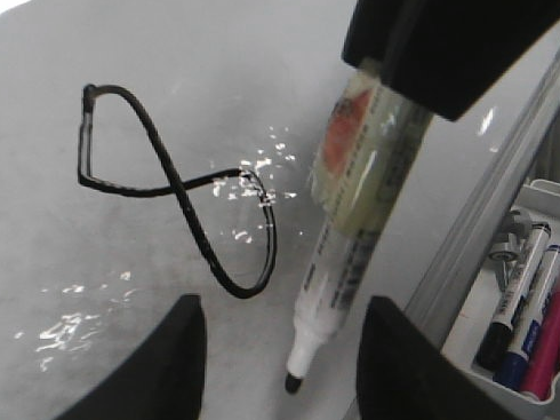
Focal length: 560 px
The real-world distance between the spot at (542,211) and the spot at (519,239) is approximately 6 cm.
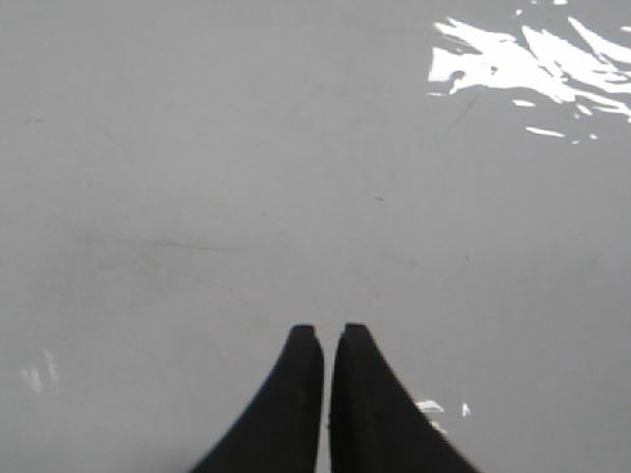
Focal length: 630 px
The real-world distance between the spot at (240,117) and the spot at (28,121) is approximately 6 cm.
